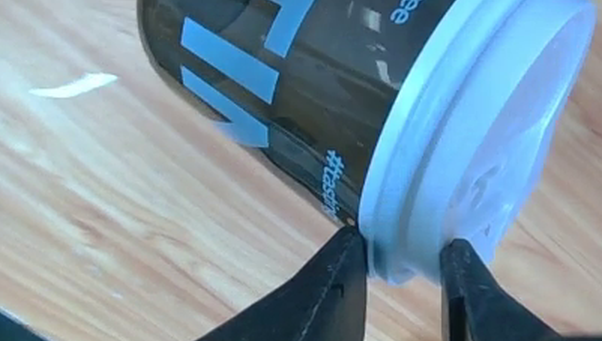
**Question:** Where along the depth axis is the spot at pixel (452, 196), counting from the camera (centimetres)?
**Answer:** About 12.5 centimeters.

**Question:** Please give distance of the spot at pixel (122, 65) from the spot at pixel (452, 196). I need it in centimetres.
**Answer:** It's about 21.5 centimeters.

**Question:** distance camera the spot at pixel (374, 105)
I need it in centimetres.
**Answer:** I'd estimate 12.7 centimeters.

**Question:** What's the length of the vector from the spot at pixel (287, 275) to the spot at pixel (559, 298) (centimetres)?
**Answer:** Roughly 13.8 centimeters.

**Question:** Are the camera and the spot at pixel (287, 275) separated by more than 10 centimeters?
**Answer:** yes

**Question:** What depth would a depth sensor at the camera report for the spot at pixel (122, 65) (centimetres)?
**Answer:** The depth is 30.4 centimeters.

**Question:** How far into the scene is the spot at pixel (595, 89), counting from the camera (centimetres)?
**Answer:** Looks like 28.5 centimeters.

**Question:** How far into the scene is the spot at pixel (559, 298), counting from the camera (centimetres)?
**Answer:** About 31.2 centimeters from the camera.

